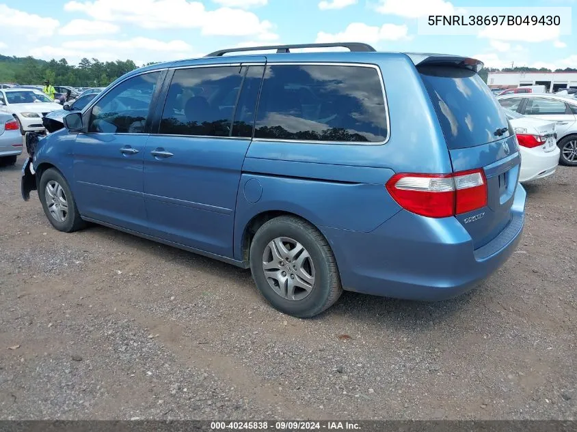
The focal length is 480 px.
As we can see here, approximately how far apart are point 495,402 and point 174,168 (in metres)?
2.86

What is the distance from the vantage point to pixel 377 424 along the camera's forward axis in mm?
2480

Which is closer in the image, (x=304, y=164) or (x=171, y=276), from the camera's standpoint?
(x=304, y=164)

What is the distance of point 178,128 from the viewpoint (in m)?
4.03

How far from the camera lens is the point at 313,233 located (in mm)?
3232

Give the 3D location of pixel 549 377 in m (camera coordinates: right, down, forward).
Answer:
(1.56, 0.97, 2.87)

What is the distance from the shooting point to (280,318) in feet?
11.7

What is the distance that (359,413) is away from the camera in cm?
256

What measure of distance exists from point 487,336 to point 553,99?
372 inches

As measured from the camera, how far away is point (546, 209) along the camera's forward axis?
6.81 metres

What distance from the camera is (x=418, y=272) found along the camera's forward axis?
114 inches

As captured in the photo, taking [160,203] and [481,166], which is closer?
[481,166]

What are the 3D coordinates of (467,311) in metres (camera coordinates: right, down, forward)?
(1.39, 0.74, 3.70)

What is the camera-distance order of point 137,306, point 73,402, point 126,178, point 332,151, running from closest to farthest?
1. point 73,402
2. point 332,151
3. point 137,306
4. point 126,178

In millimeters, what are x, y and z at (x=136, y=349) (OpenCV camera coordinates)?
(-995, 877, 3130)

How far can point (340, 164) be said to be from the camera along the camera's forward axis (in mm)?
3027

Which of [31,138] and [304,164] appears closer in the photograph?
[304,164]

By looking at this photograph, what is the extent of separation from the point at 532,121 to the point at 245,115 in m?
5.75

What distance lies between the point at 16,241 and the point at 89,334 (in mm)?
2546

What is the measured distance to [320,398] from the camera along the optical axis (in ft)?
8.80

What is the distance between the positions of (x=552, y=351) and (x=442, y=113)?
1.73 meters

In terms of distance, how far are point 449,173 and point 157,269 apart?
283cm

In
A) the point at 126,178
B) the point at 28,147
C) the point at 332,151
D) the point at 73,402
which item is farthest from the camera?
the point at 28,147
